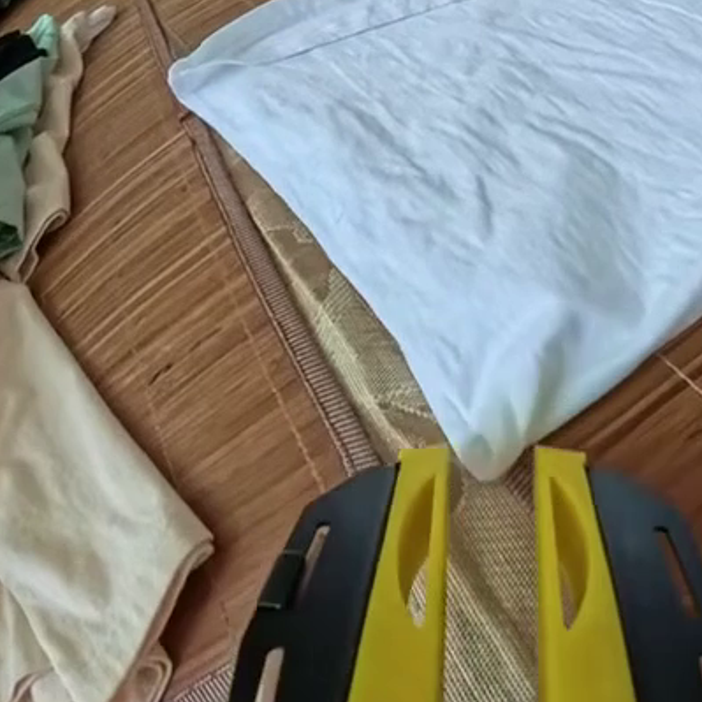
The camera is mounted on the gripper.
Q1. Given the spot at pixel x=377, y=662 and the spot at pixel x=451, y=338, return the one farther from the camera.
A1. the spot at pixel x=451, y=338

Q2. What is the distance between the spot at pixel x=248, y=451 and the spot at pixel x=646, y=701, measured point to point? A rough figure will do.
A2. 0.20 meters

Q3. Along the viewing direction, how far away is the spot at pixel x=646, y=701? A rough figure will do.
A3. 0.05 meters

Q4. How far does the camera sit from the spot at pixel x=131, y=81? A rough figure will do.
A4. 0.43 meters

